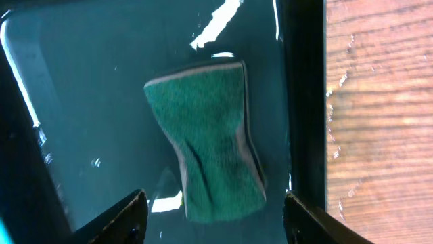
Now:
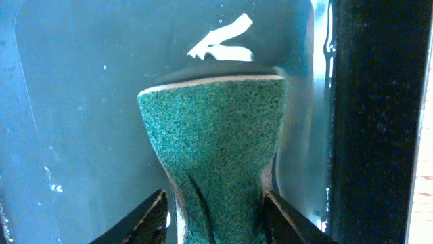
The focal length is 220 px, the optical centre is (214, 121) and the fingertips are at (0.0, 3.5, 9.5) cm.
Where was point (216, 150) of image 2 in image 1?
[200, 119]
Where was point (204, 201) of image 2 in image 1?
[196, 155]
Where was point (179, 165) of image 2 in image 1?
[177, 132]
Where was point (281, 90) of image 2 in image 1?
[239, 75]
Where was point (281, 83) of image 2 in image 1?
[239, 70]
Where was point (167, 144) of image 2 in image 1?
[167, 119]
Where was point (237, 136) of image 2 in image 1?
[213, 109]
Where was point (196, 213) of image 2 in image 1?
[192, 164]
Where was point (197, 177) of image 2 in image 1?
[190, 139]
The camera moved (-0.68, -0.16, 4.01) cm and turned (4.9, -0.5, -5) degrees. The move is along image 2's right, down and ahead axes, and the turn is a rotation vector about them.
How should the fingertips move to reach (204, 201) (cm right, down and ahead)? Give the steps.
In image 1: (196, 155)
Lens distortion: small
With the camera's turn undone = (196, 155) rotated by (-4.9, 0.5, 5) degrees = (194, 173)
Disparity in y = 173 - 201 = -28 px
Pixels from centre = 173 - 121 = 52 px
Depth = (focal length * move down - pixels from centre * move ahead) / disparity = (220 * (-0.16) - 52 * 4.01) / (-28) = (-35.2 - 208.52) / (-28) = -243.72 / (-28) = 8.7 cm
Right of the camera = (x - centre x) * depth / focal length = (204 - 214) * 8.7 / 220 = -0.4 cm
Down from the camera = (y - centre y) * depth / focal length = (201 - 121) * 8.7 / 220 = 3.2 cm
Offset = (right, down, depth) - fingertips = (-0.4, 3.2, 8.7) - (0.0, 3.5, 9.5) = (-0.4, -0.3, -0.8) cm
Between the fingers? yes
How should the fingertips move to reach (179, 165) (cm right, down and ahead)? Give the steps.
In image 1: (177, 132)
Lens distortion: small
With the camera's turn undone = (177, 132) rotated by (-4.9, 0.5, 5) degrees = (177, 148)
Disparity in y = 148 - 165 = -17 px
Pixels from centre = 148 - 121 = 27 px
Depth = (focal length * move down - pixels from centre * move ahead) / disparity = (220 * (-0.16) - 27 * 4.01) / (-17) = (-35.2 - 108.27) / (-17) = -143.47 / (-17) = 8.4 cm
Right of the camera = (x - centre x) * depth / focal length = (179 - 214) * 8.4 / 220 = -1.3 cm
Down from the camera = (y - centre y) * depth / focal length = (165 - 121) * 8.4 / 220 = 1.7 cm
Offset = (right, down, depth) - fingertips = (-1.3, 1.7, 8.4) - (0.0, 3.5, 9.5) = (-1.3, -1.8, -1.1) cm
Between the fingers? no
